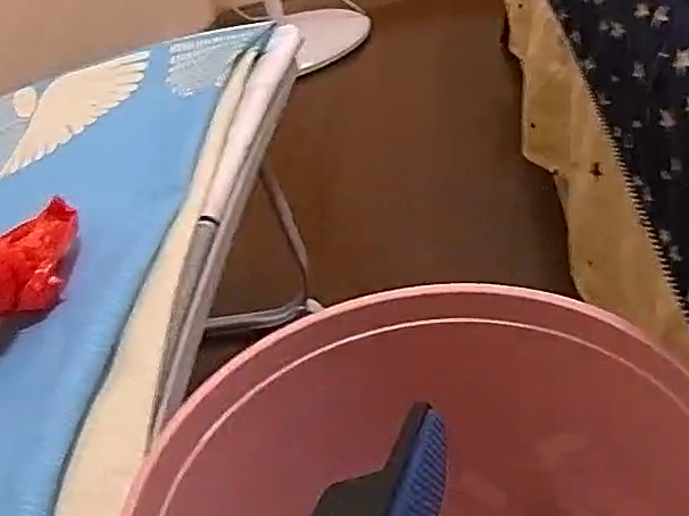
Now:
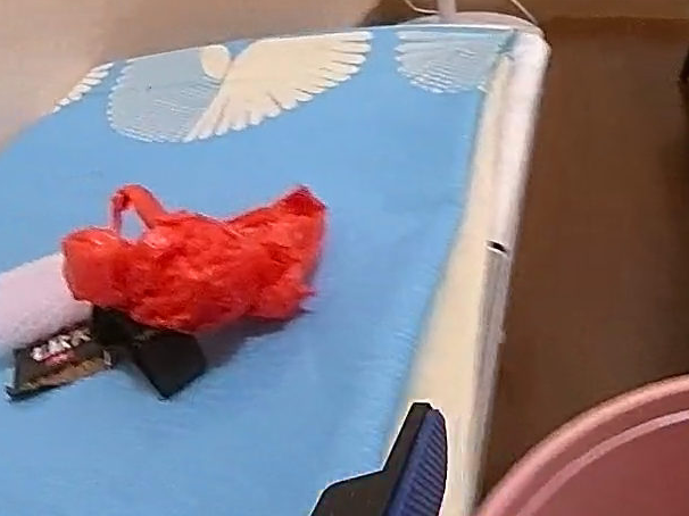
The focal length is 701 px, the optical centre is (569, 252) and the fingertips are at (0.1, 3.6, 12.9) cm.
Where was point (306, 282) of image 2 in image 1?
[56, 275]
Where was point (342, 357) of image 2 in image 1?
[75, 331]
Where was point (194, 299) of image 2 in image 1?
out of view
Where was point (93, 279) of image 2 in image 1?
out of view
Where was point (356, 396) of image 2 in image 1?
[74, 359]
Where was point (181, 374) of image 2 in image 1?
out of view
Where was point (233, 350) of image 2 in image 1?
[9, 341]
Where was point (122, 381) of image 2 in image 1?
out of view
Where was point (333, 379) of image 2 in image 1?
[66, 349]
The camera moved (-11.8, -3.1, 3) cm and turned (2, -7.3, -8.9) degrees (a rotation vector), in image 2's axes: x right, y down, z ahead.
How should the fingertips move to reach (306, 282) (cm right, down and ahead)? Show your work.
Match in image 1: (56, 275)
Lens distortion: too large to triangulate
Depth ~ 33.4 cm
Right of the camera ~ -13.2 cm
Down from the camera ~ 1.5 cm
Offset = (right, down, depth) - fingertips = (-13.2, 1.5, 33.4) - (0.1, 3.6, 12.9) = (-13.3, -2.1, 20.5) cm
Between the fingers? no
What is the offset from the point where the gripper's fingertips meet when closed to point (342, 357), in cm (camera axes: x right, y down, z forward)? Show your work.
Match in image 1: (75, 331)
Lens distortion: too large to triangulate
Depth ~ 28.6 cm
Right of the camera ~ -9.7 cm
Down from the camera ~ 4.5 cm
Offset = (right, down, depth) - fingertips = (-9.7, 4.5, 28.6) - (0.1, 3.6, 12.9) = (-9.8, 0.9, 15.7) cm
Between the fingers? no
